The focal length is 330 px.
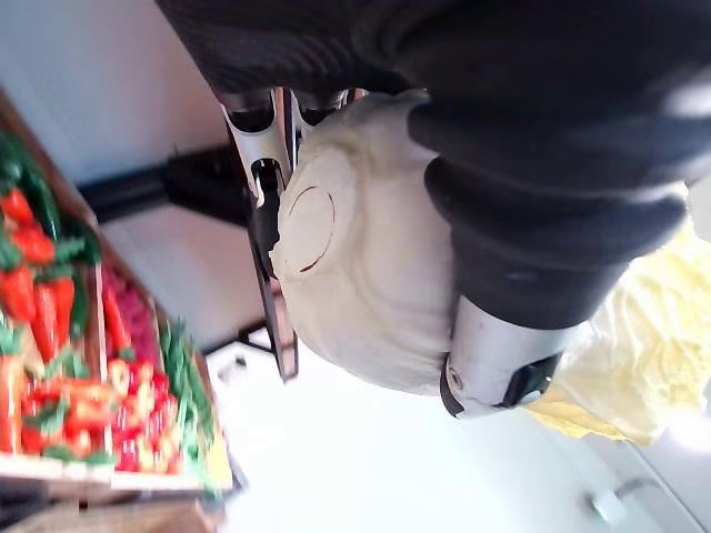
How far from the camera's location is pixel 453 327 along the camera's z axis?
9.6 centimetres

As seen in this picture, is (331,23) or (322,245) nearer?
(331,23)

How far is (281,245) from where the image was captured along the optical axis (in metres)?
0.12

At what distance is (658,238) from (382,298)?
0.199ft

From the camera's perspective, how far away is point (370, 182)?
3.73 inches

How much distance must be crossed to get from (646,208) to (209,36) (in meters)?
0.10

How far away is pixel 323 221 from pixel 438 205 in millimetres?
43

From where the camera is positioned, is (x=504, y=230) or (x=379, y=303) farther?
(x=379, y=303)

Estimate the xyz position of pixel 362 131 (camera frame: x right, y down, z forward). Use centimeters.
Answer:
(-0.1, -4.3, 9.8)

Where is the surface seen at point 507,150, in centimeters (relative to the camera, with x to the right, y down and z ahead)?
(2.3, -2.0, 5.4)

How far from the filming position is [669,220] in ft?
0.20

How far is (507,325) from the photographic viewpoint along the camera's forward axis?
0.08m

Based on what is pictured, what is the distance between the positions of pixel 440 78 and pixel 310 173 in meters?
0.06

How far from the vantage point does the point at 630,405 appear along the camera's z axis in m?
0.12

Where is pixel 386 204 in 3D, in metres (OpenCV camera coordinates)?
(0.006, -0.020, 0.091)

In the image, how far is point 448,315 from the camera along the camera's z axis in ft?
0.31

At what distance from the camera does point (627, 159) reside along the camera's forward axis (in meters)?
0.05

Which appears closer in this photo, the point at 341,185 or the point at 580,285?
the point at 580,285

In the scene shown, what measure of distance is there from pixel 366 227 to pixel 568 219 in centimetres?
5.1

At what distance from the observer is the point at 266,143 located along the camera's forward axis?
13.2cm

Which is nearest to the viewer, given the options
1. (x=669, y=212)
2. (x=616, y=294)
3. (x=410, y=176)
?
(x=669, y=212)

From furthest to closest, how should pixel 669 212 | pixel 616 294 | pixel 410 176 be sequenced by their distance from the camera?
pixel 616 294 → pixel 410 176 → pixel 669 212

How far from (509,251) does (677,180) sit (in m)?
0.03
